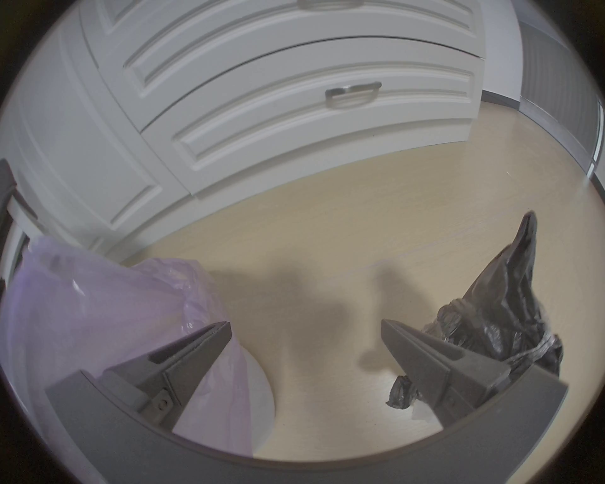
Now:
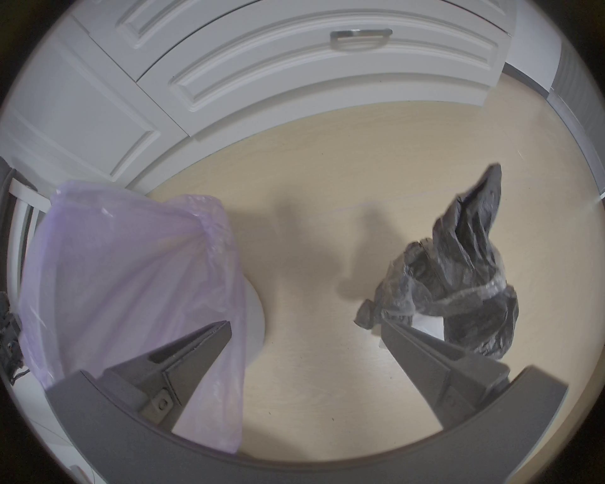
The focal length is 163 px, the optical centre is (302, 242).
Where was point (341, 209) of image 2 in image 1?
[352, 271]
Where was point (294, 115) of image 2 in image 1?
[295, 175]
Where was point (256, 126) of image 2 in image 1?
[258, 186]
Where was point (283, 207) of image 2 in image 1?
[288, 272]
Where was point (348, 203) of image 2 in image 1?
[359, 263]
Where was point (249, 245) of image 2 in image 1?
[253, 314]
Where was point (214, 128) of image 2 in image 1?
[216, 187]
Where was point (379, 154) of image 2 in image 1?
[383, 208]
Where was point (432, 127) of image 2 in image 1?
[429, 172]
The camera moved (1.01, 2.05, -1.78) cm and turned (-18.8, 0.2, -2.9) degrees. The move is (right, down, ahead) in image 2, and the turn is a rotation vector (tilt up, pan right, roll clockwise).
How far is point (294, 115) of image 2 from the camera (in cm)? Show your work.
Same point in image 1: (295, 175)
Lens distortion: too large to triangulate
Depth ≈ 31.5 cm
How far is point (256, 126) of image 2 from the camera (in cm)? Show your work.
Same point in image 1: (258, 186)
Lens distortion: too large to triangulate
Depth ≈ 32.8 cm
